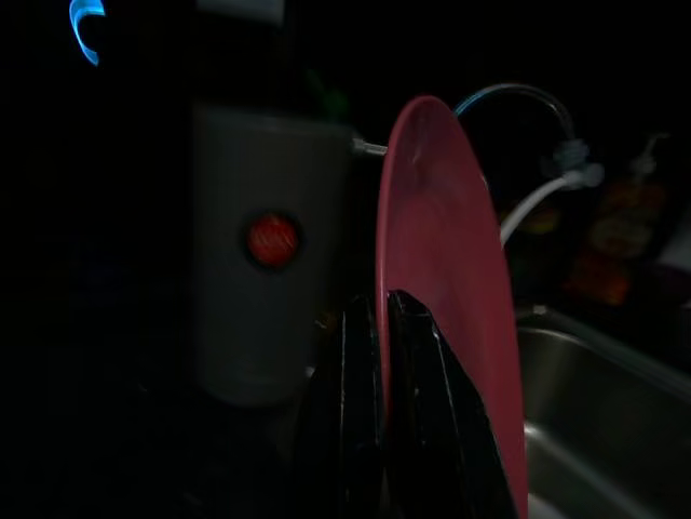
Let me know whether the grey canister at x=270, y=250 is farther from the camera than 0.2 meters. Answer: yep
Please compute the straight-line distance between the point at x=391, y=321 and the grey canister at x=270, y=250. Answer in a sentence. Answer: Taking depth into account, the point at x=391, y=321 and the grey canister at x=270, y=250 are 0.254 meters apart.
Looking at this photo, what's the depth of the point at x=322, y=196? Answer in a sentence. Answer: Judging by eye, the point at x=322, y=196 is 0.344 meters from the camera.
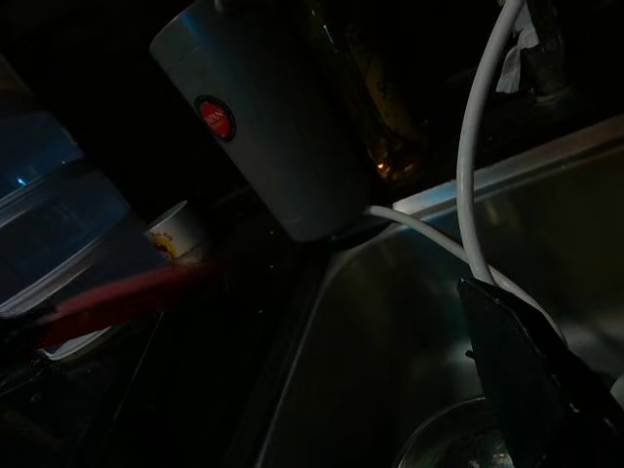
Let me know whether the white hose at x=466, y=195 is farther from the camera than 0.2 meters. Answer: yep
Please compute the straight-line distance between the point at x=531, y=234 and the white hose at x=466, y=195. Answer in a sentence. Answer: Taking depth into account, the point at x=531, y=234 and the white hose at x=466, y=195 are 0.151 meters apart.
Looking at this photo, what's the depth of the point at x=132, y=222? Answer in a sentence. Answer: Judging by eye, the point at x=132, y=222 is 0.604 meters from the camera.
